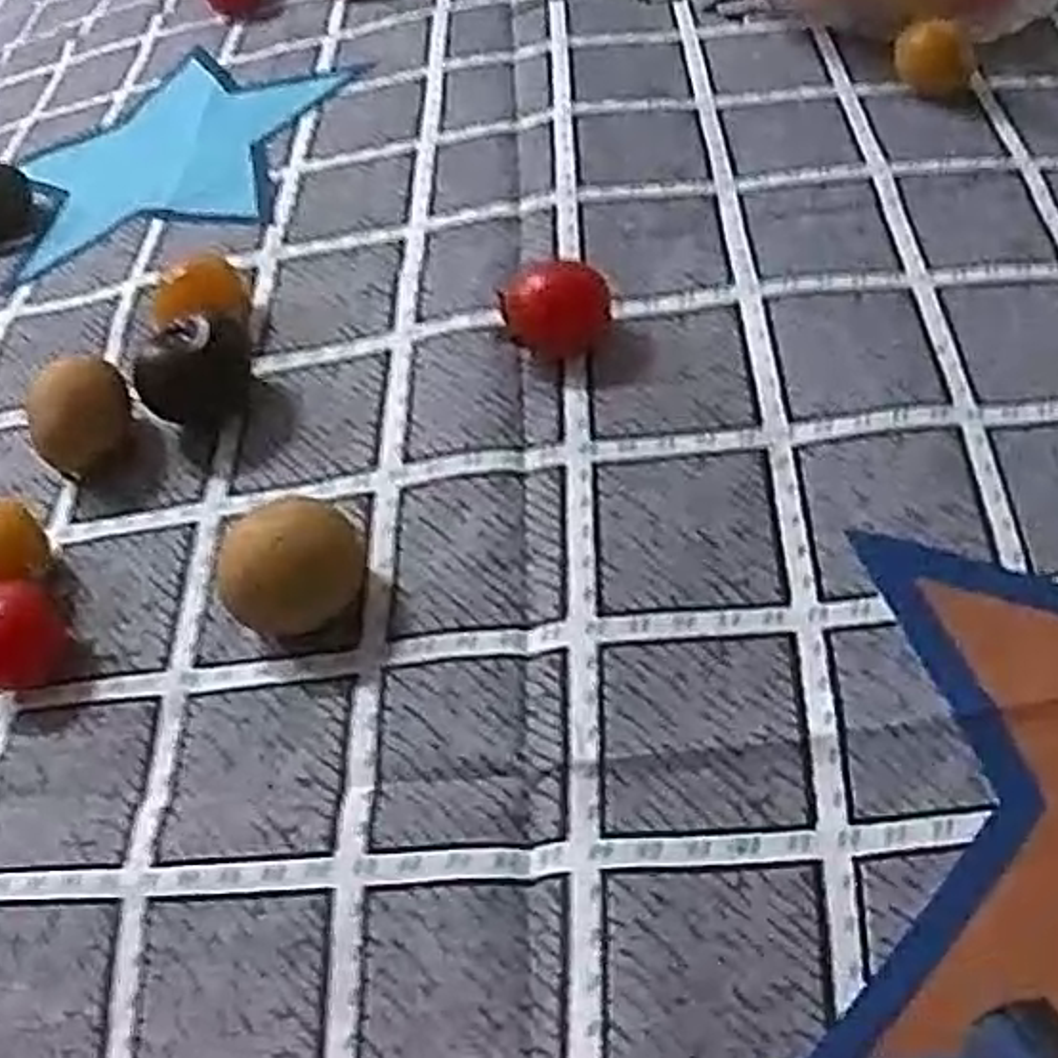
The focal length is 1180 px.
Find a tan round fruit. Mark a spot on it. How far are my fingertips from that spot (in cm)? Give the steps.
Where the fingertips would meet: at (470, 1004), depth: about 12.9 cm
Tan round fruit: at (293, 570), depth: about 20.5 cm
Ahead = object depth - fingertip depth = 20.5 - 12.9 = 7.6 cm
Right of the fingertips: about -3.1 cm
Down from the fingertips: about -5.6 cm
Distance = sqrt(ahead^2 + right^2 + down^2) = sqrt(7.6^2 + (-3.1)^2 + (-5.6)^2) = 9.9 cm
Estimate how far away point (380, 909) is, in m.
0.184
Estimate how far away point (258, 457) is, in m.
0.249
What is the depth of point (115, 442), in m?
0.251
